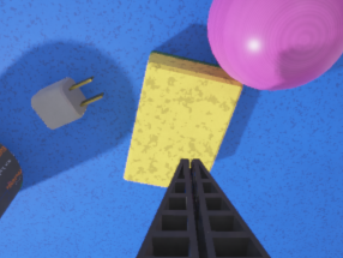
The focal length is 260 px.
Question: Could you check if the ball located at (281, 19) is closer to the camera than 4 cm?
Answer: nope

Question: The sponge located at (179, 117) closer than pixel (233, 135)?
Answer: yep

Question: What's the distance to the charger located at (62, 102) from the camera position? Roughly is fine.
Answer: It's 16 cm away.

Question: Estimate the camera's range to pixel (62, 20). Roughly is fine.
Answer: 16 cm from the camera.

